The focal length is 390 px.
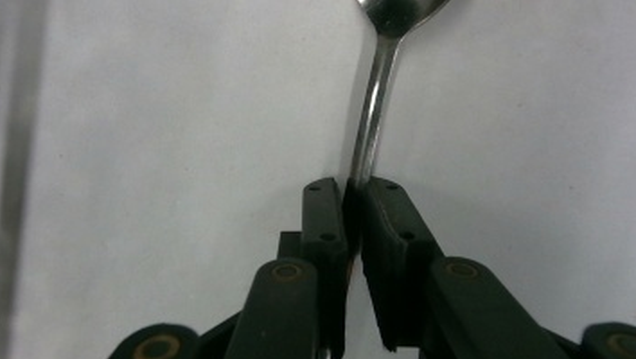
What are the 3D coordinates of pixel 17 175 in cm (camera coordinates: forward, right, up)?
(11.0, -8.5, 0.1)

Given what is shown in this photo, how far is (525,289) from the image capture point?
0.11m

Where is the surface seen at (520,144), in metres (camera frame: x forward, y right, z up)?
(0.105, 0.055, 0.009)

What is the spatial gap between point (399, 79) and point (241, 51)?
4.2cm

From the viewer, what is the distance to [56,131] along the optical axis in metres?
0.11

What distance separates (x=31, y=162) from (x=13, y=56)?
29 millimetres

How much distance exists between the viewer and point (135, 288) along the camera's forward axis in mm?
114

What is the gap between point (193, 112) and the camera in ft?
0.35

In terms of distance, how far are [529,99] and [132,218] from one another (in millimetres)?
114

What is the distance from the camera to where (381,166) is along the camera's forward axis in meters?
0.11

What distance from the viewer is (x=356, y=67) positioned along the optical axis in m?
0.10

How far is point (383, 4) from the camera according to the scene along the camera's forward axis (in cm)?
8.4

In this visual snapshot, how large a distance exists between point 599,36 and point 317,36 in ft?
0.24

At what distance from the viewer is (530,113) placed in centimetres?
10.3

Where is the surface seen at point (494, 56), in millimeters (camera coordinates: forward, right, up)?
(101, 46, 32)

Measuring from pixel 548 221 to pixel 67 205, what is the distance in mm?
136

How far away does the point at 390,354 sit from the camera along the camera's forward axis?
4.54 inches

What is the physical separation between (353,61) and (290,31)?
1.8 centimetres
